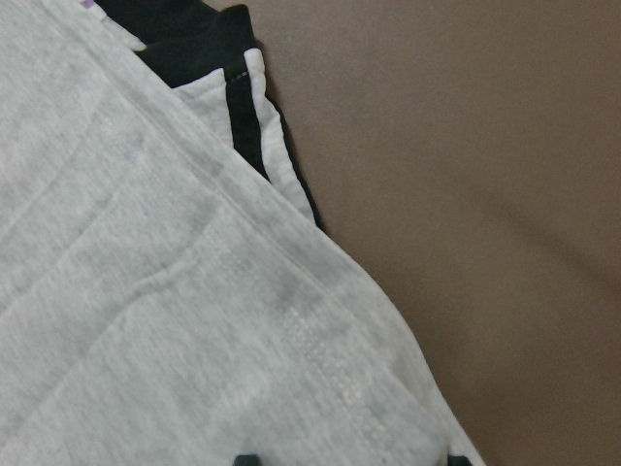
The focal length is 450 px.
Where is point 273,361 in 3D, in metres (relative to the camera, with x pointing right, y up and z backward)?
(-0.013, -0.044, -0.152)

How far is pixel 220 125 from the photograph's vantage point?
176 mm

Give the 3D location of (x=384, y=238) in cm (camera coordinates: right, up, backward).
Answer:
(2.6, -0.2, -15.9)

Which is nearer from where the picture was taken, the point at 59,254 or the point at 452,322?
the point at 452,322

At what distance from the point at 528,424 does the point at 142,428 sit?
5.22 inches

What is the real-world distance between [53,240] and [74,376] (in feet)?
0.18

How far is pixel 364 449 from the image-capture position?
0.450 feet

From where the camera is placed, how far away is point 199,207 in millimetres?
170

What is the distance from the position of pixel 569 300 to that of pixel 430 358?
0.05 metres

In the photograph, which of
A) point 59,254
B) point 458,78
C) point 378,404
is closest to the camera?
point 378,404

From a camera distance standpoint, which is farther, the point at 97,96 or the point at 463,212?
the point at 97,96

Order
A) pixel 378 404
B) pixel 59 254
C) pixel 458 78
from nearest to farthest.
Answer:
1. pixel 378 404
2. pixel 458 78
3. pixel 59 254

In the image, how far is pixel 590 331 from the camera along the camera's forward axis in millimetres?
142

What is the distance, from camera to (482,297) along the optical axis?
0.15 m

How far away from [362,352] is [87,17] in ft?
0.60

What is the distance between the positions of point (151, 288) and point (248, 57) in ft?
0.31

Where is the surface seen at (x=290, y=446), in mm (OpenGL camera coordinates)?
(-7, -69, -144)

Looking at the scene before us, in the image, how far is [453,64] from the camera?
0.536 ft

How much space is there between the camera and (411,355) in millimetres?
142

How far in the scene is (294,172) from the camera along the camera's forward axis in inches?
6.45

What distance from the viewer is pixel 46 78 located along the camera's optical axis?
0.643 feet

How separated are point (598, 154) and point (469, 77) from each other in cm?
5.1

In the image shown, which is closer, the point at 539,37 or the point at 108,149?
the point at 539,37
